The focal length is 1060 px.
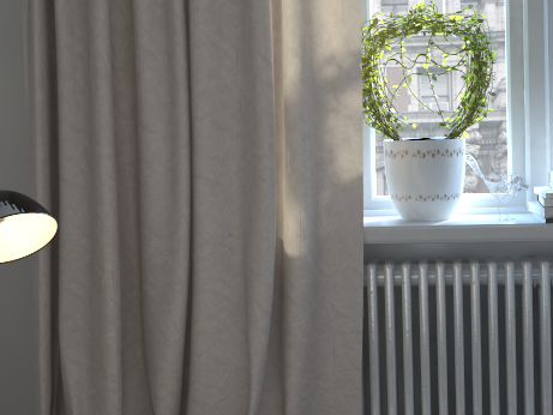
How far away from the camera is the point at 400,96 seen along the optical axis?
114 inches

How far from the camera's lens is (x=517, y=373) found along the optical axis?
9.17 feet

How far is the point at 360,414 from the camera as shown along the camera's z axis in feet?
8.93

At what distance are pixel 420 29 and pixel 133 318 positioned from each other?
3.42 ft

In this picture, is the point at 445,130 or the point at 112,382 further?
the point at 445,130

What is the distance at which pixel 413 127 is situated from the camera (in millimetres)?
2902

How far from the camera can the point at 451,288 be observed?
2.80m

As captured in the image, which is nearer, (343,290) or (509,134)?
(343,290)

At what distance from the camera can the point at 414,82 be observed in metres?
2.89

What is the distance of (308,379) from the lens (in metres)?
2.63

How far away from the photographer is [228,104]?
2.61 m

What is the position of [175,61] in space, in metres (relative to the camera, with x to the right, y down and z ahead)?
(-0.24, -0.35, 2.59)

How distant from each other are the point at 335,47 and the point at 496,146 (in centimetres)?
59

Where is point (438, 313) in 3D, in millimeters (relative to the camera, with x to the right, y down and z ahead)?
(409, 267, 2669)

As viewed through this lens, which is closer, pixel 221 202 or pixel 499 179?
pixel 221 202

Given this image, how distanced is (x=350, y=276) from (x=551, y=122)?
71 centimetres

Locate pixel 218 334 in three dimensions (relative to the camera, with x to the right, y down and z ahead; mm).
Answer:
(-140, 309, 2619)

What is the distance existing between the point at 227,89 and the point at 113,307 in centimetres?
59

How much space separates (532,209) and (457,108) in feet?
1.07

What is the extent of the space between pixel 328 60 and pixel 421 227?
47 cm

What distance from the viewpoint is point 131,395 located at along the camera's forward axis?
8.88ft
